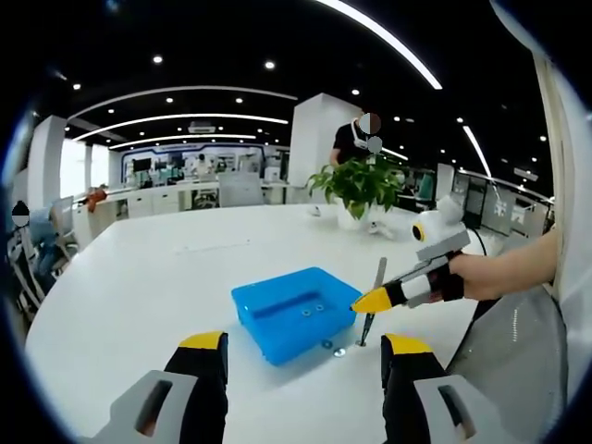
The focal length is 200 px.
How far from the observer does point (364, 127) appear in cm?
146.7

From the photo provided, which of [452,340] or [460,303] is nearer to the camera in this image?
[452,340]

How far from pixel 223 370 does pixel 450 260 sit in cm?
24.8

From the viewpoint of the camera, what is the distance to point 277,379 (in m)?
0.188

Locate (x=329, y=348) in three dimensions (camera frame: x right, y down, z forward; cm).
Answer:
(3.2, 15.1, 24.4)

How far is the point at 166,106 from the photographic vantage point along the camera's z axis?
271.9cm

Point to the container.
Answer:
(268,337)

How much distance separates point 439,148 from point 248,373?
5571mm

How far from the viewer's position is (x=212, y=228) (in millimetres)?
683

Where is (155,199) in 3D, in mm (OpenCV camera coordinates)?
(-1932, -533, 1913)

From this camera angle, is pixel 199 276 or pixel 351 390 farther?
pixel 199 276

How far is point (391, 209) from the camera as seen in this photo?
153.8 centimetres

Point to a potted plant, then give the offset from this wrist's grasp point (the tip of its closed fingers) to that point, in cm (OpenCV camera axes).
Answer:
[359, 185], offset (18.6, -25.8, 55.2)

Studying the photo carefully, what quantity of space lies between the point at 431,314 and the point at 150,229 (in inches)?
37.75

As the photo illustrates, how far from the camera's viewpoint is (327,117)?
2741 millimetres

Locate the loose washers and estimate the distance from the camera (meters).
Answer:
(338, 352), 0.236 meters

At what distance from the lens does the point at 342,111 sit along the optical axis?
2804 mm

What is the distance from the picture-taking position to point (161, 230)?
2.027ft

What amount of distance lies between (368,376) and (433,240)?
7.49 inches

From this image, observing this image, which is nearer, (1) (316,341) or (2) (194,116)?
(1) (316,341)
